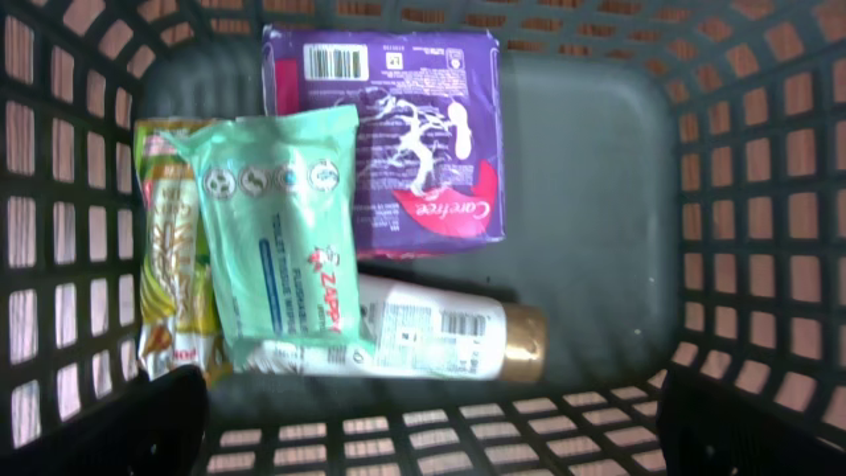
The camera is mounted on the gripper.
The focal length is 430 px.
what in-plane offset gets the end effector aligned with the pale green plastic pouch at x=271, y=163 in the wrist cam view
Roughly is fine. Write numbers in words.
left: sixty-nine millimetres; up: seventeen millimetres
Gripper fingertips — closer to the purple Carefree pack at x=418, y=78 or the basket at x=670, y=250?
the purple Carefree pack
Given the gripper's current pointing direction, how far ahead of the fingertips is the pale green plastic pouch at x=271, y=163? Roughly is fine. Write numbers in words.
one hundred twenty millimetres
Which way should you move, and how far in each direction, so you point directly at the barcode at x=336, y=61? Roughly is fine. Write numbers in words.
left: forty-five millimetres; up: fifty-seven millimetres
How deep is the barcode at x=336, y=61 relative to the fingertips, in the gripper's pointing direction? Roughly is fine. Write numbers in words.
one hundred seventy-one millimetres
